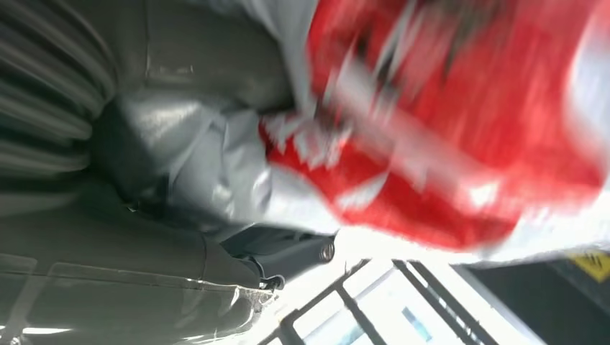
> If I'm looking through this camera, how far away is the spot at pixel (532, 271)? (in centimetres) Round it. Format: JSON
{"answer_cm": 25}
